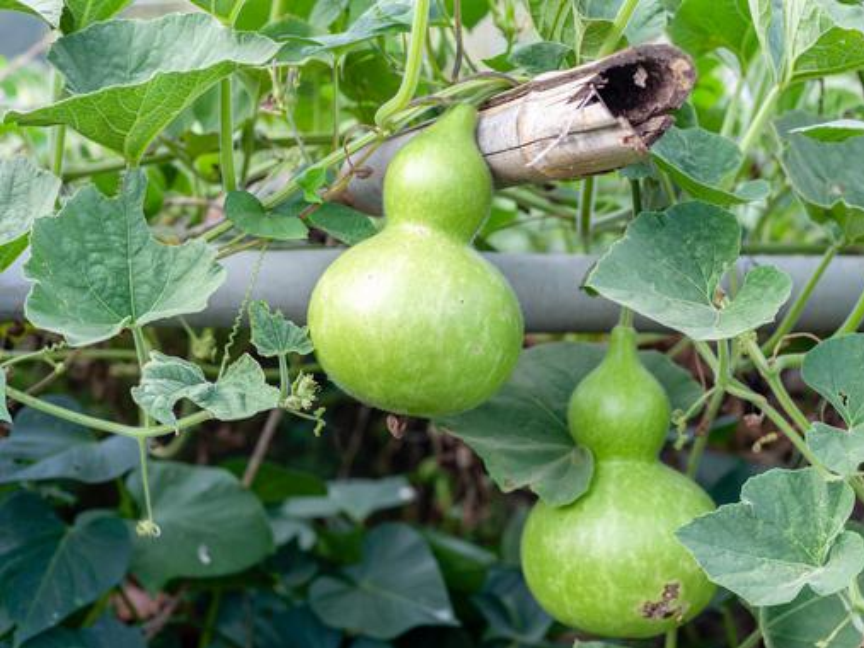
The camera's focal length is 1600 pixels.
Relative to the camera, the green bottle gourd at x=423, y=287 sits at a depth of 33.8 in.
In camera coordinates, the green leaf at x=144, y=75 has a depth of 35.8 in.
The camera sees the point at x=399, y=214 at a depth of 36.1 in.
The camera is separated from the point at x=806, y=510 by 34.3 in.
Judging by eye, the point at x=518, y=161 is 35.8 in from the camera.
The distance between the lens and the point at x=614, y=123 is 33.3 in.
